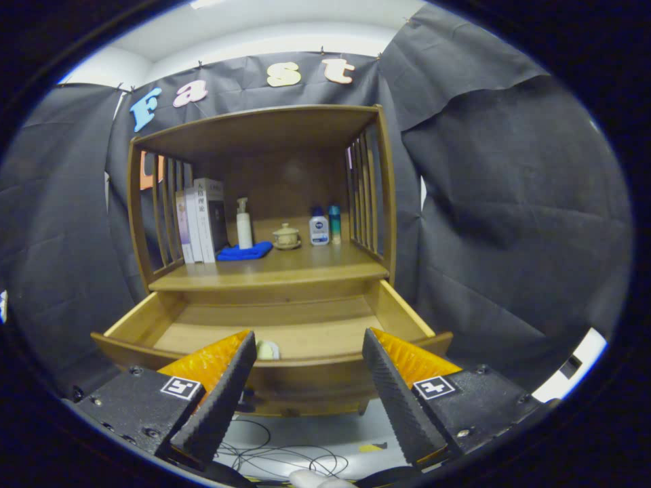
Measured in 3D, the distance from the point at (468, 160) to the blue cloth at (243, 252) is 808 mm.
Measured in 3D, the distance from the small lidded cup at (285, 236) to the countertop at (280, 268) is 185 mm.
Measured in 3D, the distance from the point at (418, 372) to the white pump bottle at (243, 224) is 664 mm.
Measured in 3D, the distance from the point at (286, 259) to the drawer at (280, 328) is 206 mm.
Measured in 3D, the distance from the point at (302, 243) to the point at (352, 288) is 273 mm.
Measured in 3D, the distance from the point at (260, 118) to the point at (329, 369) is 495 mm.
